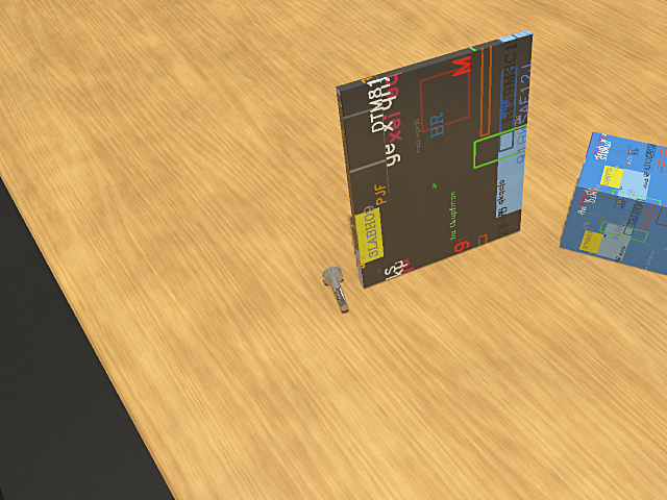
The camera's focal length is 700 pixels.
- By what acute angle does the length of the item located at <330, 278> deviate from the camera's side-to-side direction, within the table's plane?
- 74 degrees
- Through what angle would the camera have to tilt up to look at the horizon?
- 48 degrees
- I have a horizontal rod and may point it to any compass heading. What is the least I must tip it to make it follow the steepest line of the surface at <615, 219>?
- 90 degrees
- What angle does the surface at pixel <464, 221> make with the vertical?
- 10 degrees
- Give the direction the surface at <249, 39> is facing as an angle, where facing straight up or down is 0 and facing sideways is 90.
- 0 degrees
